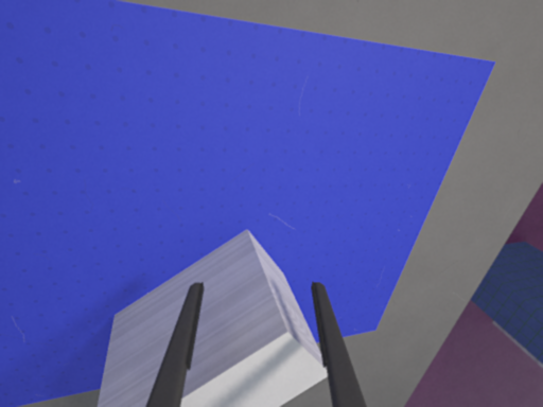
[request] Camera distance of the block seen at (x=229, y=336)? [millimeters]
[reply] 137 mm
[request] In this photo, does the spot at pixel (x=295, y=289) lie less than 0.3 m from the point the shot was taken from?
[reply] yes
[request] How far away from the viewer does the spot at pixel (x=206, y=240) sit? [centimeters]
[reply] 18.4 cm
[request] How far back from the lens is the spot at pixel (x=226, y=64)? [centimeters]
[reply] 13.7 cm
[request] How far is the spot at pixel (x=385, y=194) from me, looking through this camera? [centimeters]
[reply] 21.0 cm
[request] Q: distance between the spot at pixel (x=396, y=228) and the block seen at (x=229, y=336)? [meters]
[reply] 0.159 m
